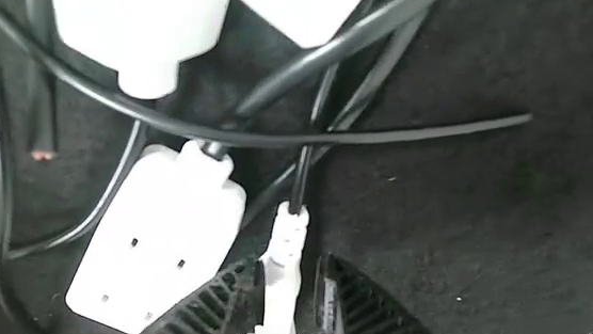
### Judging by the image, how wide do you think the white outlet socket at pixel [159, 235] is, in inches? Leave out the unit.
1.2

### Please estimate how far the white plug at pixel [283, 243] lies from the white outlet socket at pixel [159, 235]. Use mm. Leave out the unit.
30

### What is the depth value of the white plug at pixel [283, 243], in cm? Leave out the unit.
11.8

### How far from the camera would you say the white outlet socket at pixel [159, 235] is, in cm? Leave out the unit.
11.5

